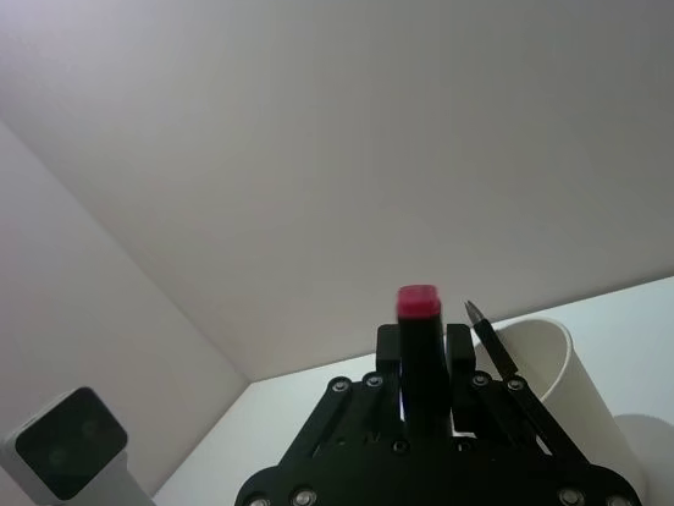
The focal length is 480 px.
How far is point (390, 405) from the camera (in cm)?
14.9
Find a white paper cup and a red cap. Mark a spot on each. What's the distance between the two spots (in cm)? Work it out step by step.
White paper cup: pixel (539, 345), depth ≈ 30.7 cm
Red cap: pixel (416, 302), depth ≈ 14.7 cm
Difference across the image ≈ 10.0 cm
Depth difference = 30.7 − 14.7 = 16.0 cm
Total distance = √(difference across the image² + depth difference²) = √(10.0² + 16.0²) = 18.9 cm
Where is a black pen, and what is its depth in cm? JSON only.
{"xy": [490, 334], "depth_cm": 31.4}
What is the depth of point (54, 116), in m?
0.769
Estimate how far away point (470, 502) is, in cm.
10.1
